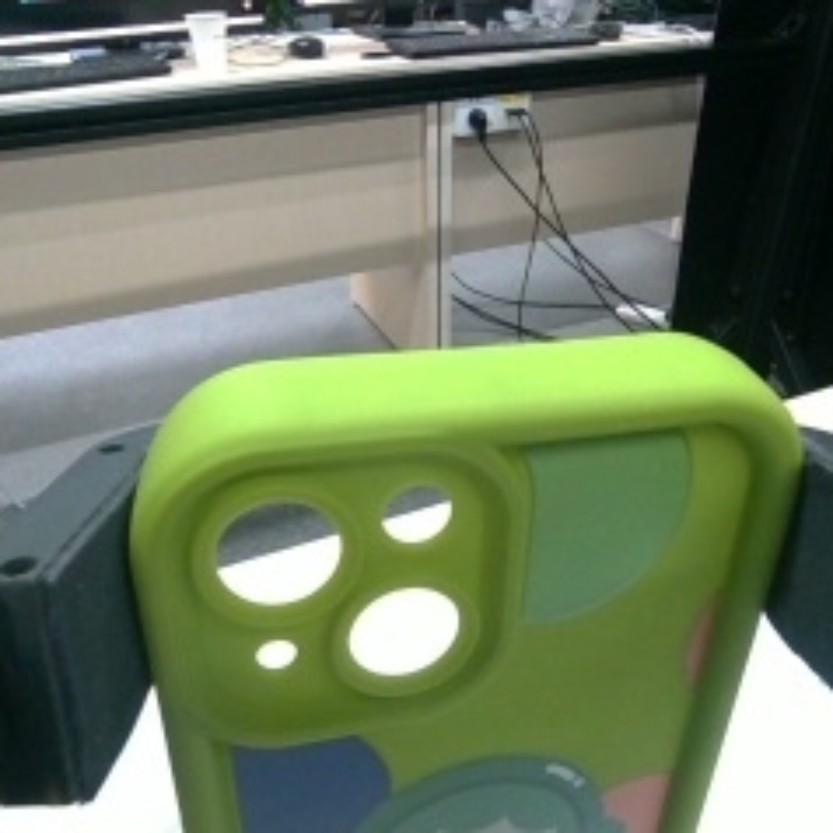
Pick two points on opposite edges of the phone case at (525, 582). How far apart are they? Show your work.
Actual size ≈ 7.2 cm
Endpoints: (134, 582), (768, 582)
Size in the image = 768 - 134 = 634 px
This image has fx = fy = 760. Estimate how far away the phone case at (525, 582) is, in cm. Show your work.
Distance = focal length * actual size / size in the image = 760 * 7.2 / 634 = 8.6 cm
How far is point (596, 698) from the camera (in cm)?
9.5
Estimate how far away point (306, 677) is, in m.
0.085
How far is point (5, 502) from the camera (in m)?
1.586
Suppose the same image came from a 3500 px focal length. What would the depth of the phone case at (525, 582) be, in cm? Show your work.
Distance = focal length * actual size / size in the image = 3500 * 7.2 / 634 = 39.7 cm
